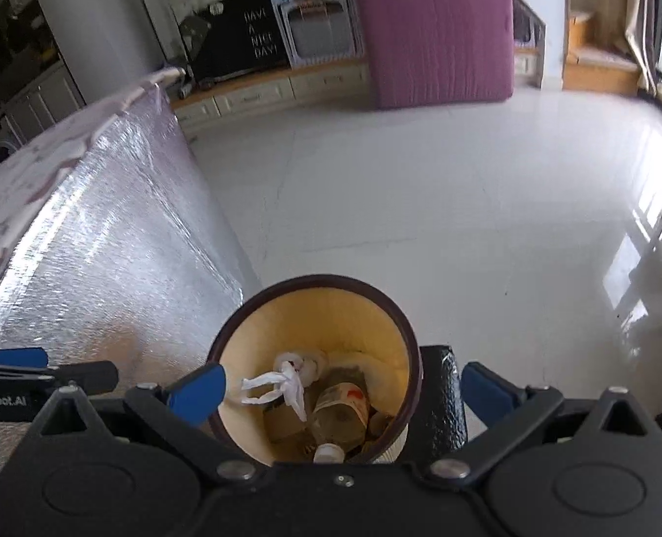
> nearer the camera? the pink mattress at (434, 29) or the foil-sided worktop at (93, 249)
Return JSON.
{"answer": "foil-sided worktop"}
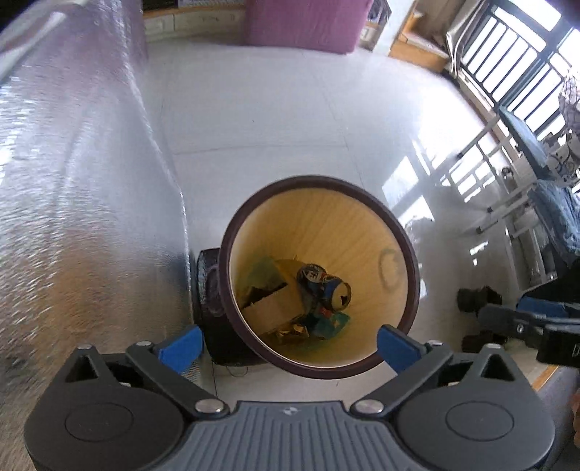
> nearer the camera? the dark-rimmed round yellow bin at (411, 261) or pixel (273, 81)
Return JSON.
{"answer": "dark-rimmed round yellow bin at (411, 261)"}
